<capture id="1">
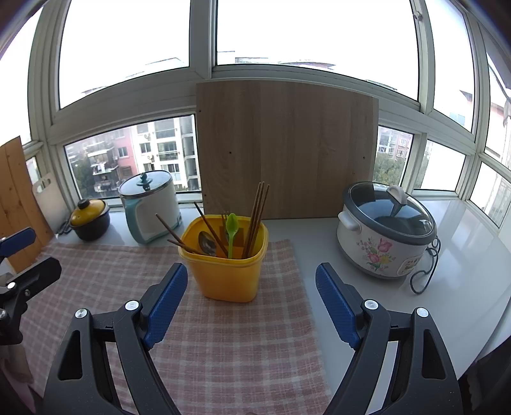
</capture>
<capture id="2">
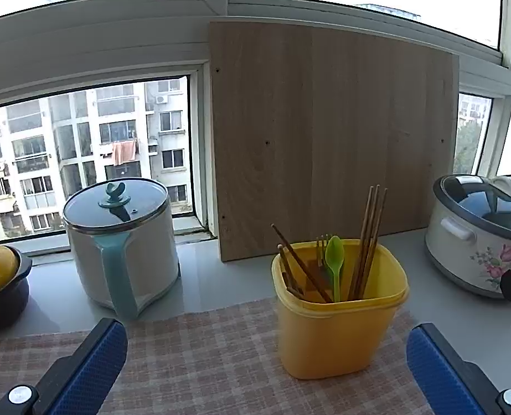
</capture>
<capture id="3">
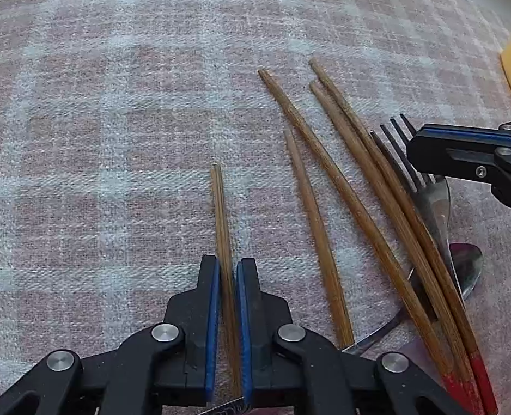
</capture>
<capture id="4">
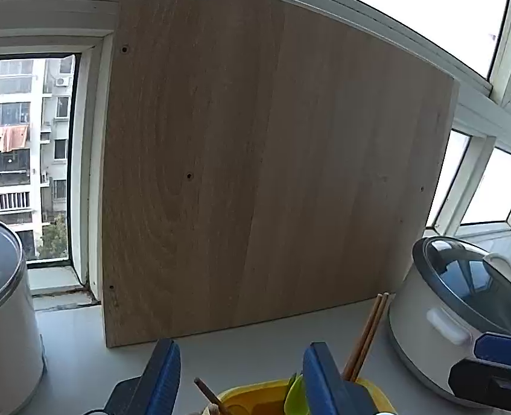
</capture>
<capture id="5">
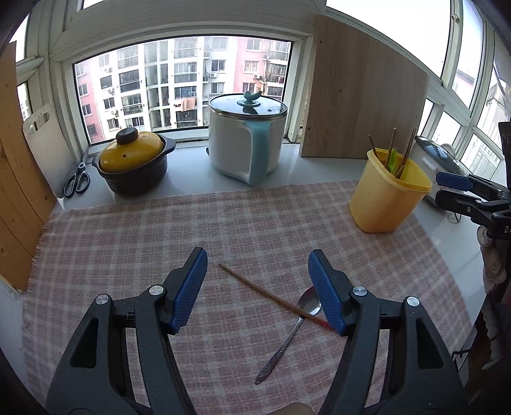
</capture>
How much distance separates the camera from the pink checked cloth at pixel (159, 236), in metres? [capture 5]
Approximately 0.299 m.
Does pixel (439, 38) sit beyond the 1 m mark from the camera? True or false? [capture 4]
false
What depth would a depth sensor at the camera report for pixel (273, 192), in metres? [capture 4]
Maybe 0.439 m.
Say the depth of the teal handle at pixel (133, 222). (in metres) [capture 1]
About 0.428 m.
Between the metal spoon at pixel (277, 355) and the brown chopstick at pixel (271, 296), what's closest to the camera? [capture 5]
The metal spoon is in front.
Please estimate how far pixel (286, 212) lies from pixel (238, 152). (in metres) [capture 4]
Around 0.105 m, point to point.
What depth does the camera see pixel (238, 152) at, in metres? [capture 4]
0.398 m, roughly.
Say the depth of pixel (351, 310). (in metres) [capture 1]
0.072 m, roughly.
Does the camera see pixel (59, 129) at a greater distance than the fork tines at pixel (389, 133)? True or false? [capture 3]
false
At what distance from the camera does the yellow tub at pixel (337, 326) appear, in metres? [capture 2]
0.322 m from the camera.
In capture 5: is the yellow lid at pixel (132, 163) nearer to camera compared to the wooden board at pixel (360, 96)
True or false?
true
